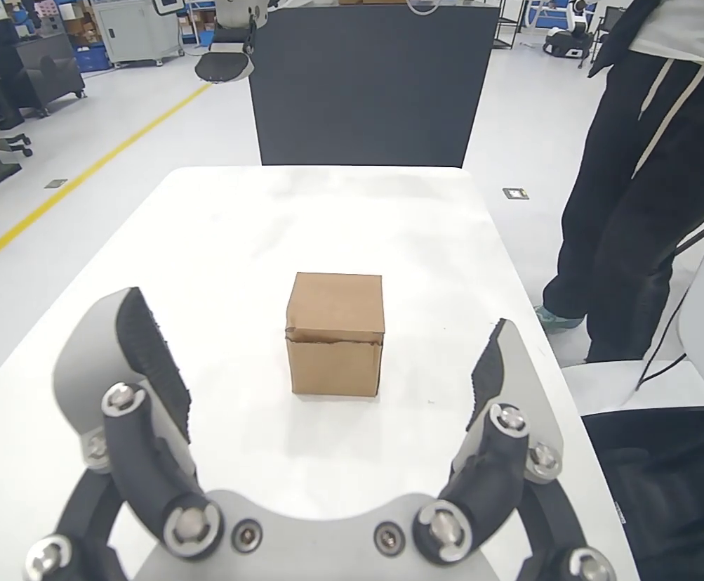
From the viewpoint of this photo, point (1, 249) is 1513 mm away.
The 3D distance between the carton seen at (336, 334) and point (585, 563) comes to 202 mm.
The range from the camera to point (501, 298) is 412 mm.
